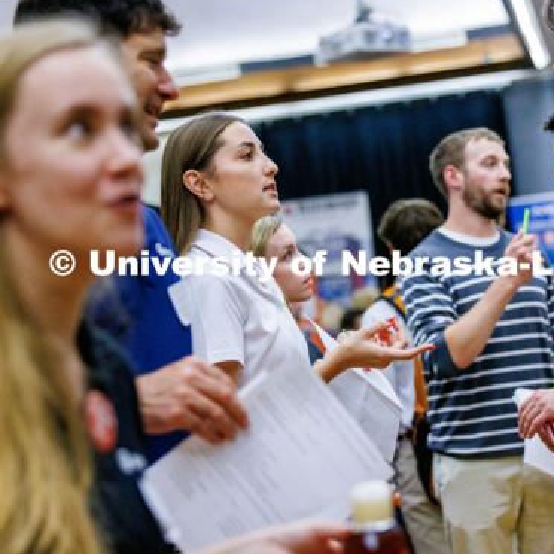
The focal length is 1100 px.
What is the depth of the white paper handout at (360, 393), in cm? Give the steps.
Endpoints: (312, 324), (398, 434)
Physical span ~ 34.6 cm
Span in pixels = sqrt((398 - 312)**2 + (434 - 324)**2) = 140 px
Distance from the camera = focal length * physical span / span in pixels = 1100 * 34.6 / 140 = 271.9 cm
